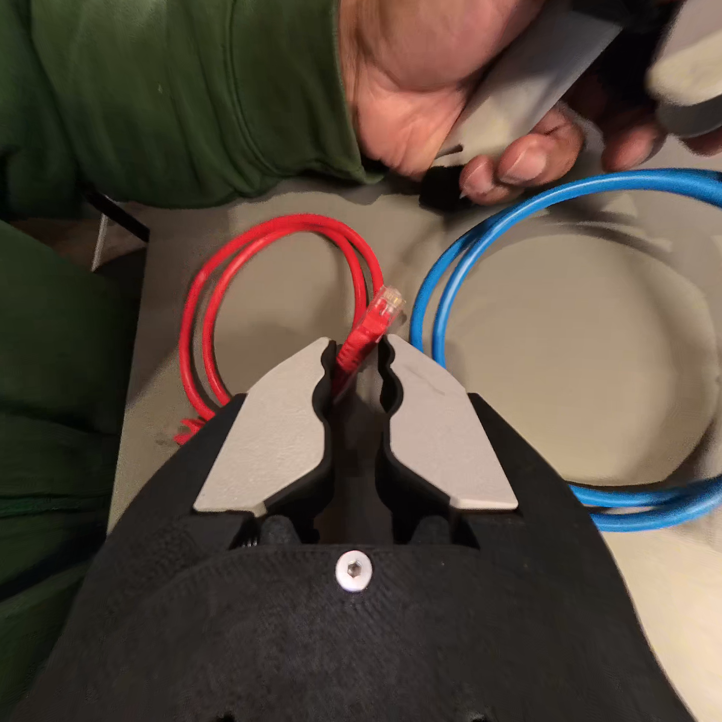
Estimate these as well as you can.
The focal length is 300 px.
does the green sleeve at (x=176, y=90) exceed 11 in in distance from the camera No.
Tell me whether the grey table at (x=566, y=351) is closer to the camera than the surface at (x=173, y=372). Yes.
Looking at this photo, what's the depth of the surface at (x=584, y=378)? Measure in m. Around 0.134 m.
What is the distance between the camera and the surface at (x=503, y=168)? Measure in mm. Around 124 mm.
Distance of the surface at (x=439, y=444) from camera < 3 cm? No.
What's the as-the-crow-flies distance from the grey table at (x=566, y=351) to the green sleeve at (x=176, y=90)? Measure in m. Around 0.248 m.
